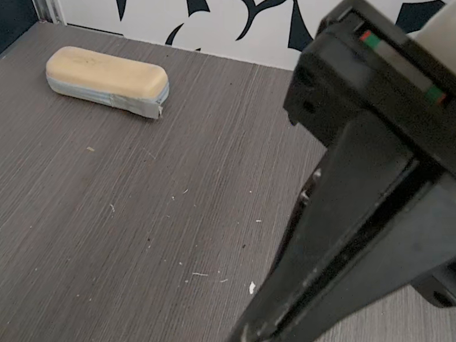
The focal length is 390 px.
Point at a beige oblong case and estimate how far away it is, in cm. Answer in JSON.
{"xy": [101, 78], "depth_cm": 54.7}
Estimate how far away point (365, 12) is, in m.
0.118
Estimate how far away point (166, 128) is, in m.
0.550
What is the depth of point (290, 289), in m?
0.108
